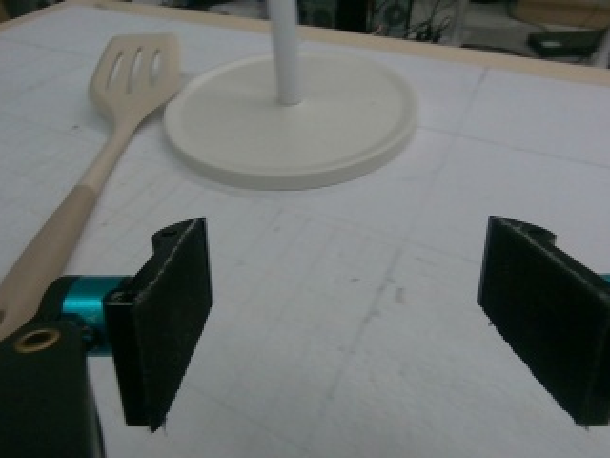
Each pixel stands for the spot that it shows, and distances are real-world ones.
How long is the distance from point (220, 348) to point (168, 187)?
0.134 metres

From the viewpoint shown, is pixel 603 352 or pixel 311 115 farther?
pixel 311 115

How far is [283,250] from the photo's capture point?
0.240 meters

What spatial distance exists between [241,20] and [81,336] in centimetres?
55.2

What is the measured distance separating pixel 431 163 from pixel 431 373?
0.159 meters

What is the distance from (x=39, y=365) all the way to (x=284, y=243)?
19.0cm

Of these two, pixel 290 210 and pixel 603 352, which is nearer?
pixel 603 352

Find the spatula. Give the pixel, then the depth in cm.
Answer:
[101,165], 29.5 cm

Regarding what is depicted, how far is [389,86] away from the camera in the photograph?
0.354m

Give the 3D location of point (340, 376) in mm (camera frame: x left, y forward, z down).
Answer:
(-16, 184, 66)

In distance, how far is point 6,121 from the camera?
0.365 m

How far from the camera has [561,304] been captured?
7.7cm

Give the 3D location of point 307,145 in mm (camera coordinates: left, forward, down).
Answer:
(-2, 295, -59)

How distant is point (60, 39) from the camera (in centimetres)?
51.1

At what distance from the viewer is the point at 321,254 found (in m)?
0.236

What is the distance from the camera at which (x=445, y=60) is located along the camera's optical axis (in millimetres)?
423

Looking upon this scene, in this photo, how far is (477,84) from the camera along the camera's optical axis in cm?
37.6

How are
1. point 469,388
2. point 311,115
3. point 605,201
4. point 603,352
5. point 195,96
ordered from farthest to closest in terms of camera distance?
1. point 195,96
2. point 311,115
3. point 605,201
4. point 469,388
5. point 603,352
